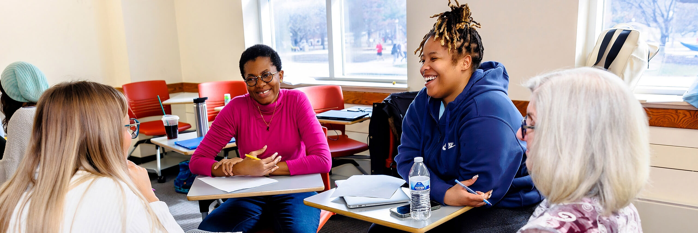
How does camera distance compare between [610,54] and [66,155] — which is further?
[610,54]

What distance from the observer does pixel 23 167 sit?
109 centimetres

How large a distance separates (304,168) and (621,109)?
4.47 feet

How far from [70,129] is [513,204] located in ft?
4.73

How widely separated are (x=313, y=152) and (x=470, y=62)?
846 millimetres

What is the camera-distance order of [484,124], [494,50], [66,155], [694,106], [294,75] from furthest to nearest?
[294,75] > [494,50] > [694,106] > [484,124] > [66,155]

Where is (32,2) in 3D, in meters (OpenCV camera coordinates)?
(-3.03, -1.09, 4.29)

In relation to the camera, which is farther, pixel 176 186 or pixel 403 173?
pixel 176 186

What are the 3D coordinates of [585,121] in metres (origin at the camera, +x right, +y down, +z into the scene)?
(0.51, 0.01, 0.97)

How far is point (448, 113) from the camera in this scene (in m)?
1.79

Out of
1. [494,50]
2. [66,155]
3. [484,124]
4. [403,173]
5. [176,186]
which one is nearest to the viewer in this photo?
[66,155]

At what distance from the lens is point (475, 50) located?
186 centimetres

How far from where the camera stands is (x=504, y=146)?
1.59m

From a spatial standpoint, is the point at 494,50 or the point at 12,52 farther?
the point at 12,52

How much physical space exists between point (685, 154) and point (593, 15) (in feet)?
3.24

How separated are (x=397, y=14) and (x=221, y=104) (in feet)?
6.06

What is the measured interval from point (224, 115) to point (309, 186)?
70 cm

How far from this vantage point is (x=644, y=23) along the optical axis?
9.24 ft

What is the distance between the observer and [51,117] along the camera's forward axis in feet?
3.56

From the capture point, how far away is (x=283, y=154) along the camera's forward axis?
7.48 feet

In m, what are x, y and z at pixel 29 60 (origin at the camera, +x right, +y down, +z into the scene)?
(-3.08, -0.54, 4.31)

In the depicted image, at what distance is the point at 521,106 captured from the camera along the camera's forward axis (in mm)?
3080

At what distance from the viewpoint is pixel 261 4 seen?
15.9ft
